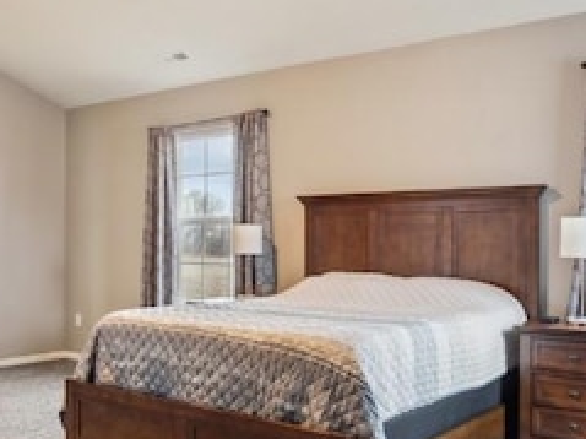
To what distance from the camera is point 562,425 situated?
13.7ft

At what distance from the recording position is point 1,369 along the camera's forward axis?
653 centimetres

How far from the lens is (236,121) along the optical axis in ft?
20.5

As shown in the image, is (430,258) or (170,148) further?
(170,148)

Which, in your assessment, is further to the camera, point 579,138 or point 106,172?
point 106,172

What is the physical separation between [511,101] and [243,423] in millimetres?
2949

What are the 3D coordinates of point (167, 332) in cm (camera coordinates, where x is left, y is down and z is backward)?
(61, 54, -347)

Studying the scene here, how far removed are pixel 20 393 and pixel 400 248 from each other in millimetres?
3080

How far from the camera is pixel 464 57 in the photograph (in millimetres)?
5200

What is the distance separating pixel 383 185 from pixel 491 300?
1.32m

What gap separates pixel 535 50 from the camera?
4951 mm

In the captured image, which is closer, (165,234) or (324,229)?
(324,229)

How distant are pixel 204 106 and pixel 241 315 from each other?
3129 mm

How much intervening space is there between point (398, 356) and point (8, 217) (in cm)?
486

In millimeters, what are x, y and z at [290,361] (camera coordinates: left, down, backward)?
(24, 592, -3088)

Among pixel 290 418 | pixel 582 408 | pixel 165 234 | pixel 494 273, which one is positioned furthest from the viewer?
pixel 165 234

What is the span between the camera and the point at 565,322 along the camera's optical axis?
4.50 meters

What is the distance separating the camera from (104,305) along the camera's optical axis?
23.5ft

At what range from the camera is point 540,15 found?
4.89 meters

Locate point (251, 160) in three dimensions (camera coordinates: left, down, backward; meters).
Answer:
(0.37, -0.48, -6.12)

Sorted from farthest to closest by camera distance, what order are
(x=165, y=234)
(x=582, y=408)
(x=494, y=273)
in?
(x=165, y=234), (x=494, y=273), (x=582, y=408)

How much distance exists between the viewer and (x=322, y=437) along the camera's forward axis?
2.91 meters

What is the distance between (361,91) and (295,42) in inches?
24.1
